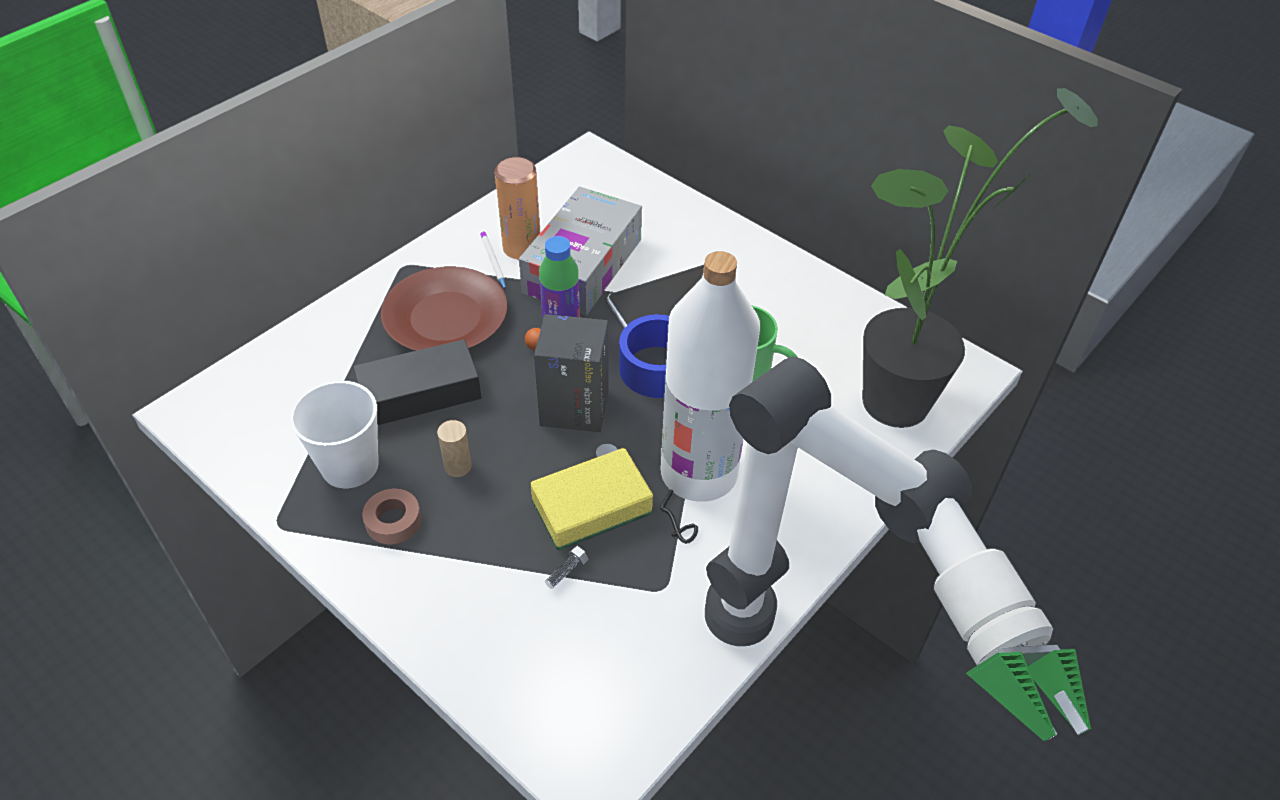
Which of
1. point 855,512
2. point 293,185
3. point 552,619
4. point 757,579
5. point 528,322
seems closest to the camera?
point 757,579

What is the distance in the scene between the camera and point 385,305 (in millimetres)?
1327

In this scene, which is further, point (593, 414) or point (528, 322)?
point (528, 322)

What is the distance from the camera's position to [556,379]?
3.802 ft

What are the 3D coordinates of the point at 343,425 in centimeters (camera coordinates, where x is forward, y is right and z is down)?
(117.7, -33.2, 2.9)

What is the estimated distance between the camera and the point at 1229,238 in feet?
9.448

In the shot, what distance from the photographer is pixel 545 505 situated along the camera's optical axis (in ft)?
3.634

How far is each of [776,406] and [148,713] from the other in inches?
63.96

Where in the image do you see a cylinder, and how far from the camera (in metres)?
(454, 448), 1.136 metres

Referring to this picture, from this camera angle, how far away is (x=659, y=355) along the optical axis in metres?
1.303

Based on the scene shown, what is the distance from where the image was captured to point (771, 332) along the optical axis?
122.7 centimetres

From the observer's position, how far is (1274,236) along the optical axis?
113.75 inches

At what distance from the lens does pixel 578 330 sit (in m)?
1.159

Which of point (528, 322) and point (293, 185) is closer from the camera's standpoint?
point (528, 322)

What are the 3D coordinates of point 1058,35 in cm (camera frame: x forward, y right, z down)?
(223.7, 89.1, -77.6)

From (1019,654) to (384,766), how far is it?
1.410 m

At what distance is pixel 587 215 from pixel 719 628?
23.82 inches

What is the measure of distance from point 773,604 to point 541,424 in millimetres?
353
